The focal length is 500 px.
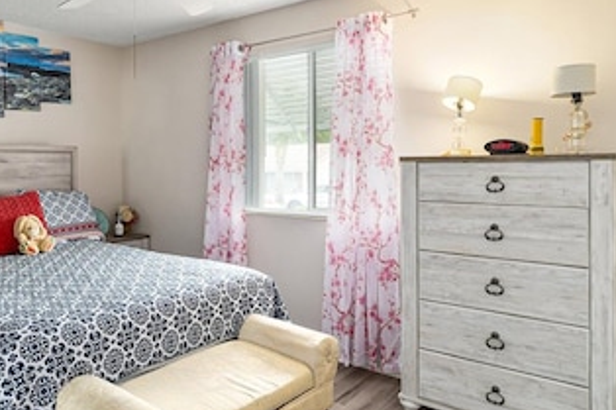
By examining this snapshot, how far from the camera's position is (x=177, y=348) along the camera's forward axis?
210 centimetres

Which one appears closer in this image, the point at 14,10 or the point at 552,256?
the point at 552,256

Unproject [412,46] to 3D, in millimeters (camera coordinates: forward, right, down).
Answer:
(3235, 602, -995)

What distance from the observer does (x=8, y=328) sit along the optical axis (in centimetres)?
158

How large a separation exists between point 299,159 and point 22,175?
2153mm

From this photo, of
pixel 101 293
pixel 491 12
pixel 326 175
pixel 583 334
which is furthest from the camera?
pixel 326 175

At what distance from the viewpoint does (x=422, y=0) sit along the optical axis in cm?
317

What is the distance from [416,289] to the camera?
9.25 ft

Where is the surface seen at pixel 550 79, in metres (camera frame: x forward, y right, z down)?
(2.89, 1.20, -0.67)

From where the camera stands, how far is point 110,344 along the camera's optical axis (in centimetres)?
182

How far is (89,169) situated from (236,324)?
260cm

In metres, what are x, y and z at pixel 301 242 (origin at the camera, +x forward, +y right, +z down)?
(3.73, -0.10, 0.26)

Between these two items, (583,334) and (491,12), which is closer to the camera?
(583,334)

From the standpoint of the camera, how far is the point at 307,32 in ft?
11.7

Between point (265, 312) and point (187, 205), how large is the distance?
1875 millimetres

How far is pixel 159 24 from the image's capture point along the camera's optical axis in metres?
3.81

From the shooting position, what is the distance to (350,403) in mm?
2982

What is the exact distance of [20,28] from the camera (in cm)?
353

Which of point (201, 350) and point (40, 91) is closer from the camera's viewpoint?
point (201, 350)

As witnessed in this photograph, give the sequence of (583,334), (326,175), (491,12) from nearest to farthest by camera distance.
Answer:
(583,334)
(491,12)
(326,175)

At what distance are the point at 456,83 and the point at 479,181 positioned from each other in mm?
594

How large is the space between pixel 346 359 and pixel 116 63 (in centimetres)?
326

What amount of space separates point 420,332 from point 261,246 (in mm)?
1444
